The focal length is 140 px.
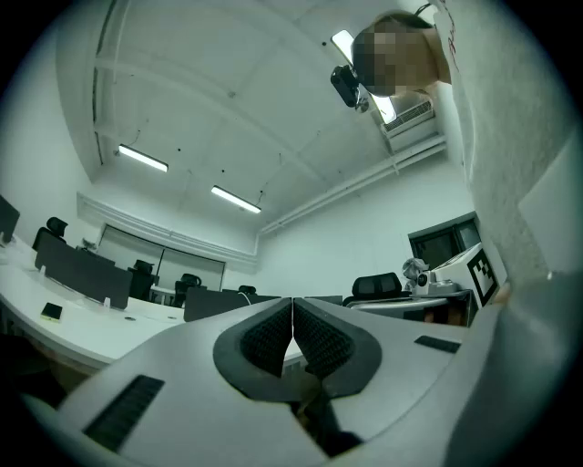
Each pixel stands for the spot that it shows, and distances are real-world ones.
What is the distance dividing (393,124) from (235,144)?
263.7 cm

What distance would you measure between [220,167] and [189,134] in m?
0.946

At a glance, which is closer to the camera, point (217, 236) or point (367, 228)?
point (367, 228)

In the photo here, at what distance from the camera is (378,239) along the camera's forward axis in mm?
2071

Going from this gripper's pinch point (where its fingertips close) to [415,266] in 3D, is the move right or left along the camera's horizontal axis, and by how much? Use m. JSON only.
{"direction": "right", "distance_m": 0.974}

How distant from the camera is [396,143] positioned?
170.1 cm

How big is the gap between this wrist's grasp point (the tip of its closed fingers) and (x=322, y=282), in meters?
2.632

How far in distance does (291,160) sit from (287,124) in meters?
0.656

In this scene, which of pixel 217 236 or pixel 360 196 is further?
pixel 217 236

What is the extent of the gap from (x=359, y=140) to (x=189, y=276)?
4091mm

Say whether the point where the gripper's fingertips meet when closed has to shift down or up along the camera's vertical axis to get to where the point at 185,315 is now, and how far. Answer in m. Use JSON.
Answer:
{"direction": "down", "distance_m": 0.481}

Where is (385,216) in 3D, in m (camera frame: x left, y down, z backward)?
(-1.592, -0.264, -2.088)

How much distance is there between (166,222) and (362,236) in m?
4.353

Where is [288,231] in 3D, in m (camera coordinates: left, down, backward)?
(0.124, -0.022, -3.743)

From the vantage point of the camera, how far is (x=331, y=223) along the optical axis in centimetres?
288.0

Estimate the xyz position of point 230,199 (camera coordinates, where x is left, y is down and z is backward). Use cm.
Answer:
(134.6, -70.2, -275.4)

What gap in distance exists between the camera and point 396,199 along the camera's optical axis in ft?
6.634

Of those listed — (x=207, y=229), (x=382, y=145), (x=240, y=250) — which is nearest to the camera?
(x=382, y=145)

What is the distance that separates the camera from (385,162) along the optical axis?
190.3cm

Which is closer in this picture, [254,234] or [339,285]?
[339,285]

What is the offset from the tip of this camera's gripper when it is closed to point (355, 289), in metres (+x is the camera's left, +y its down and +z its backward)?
(-0.460, 0.376, -0.819)

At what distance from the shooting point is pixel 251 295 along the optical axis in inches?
40.16

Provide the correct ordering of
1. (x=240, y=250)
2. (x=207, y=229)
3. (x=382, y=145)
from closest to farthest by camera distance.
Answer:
(x=382, y=145)
(x=207, y=229)
(x=240, y=250)

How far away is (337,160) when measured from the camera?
2.474 meters

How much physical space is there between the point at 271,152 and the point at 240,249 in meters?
2.729

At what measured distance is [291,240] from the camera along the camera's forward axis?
3547mm

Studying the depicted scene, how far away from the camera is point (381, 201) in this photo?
2.224 metres
